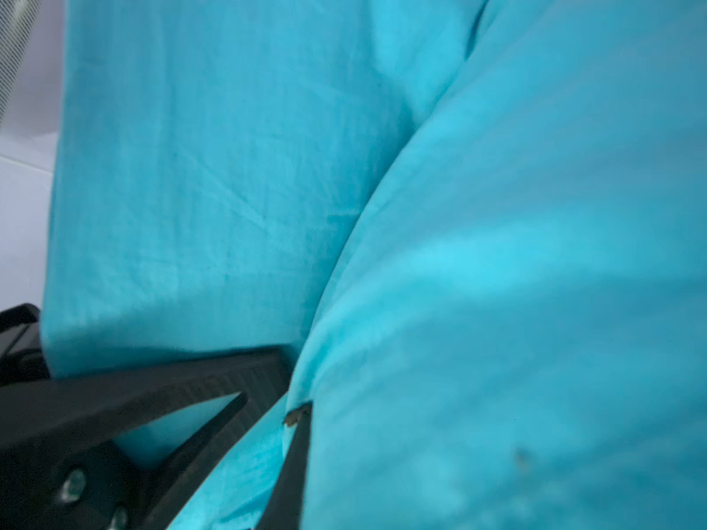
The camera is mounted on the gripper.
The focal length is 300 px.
Q1. Distance, point (x=204, y=198) to point (x=371, y=77), in centimetres?
A1. That's roughly 5.9 cm.

Q2. is point (x=228, y=255) more distant from the lens than point (x=319, y=475)
A2. yes

Q3. What's the distance from my viewpoint to point (x=410, y=23), in centimetres?
A3. Estimated at 8.6 cm.

Q4. Find the depth of point (x=204, y=198). (Unit: centimetres)
A4. About 8.1 cm.

Q5. Compute the depth of point (x=371, y=77) in camera coordinates. (Unit: centimetres)
A5. Roughly 9.0 cm from the viewpoint.

